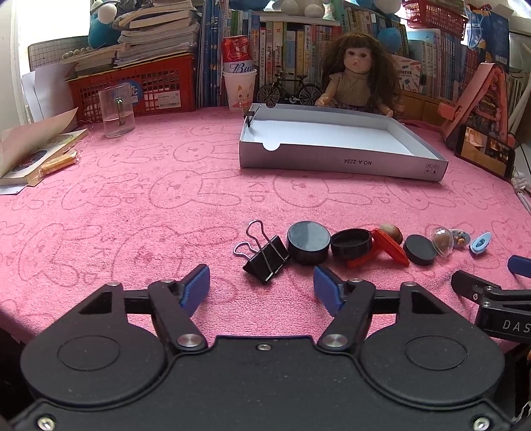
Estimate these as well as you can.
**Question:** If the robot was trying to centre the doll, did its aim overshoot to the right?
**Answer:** no

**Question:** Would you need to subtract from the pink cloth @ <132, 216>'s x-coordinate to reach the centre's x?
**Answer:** no

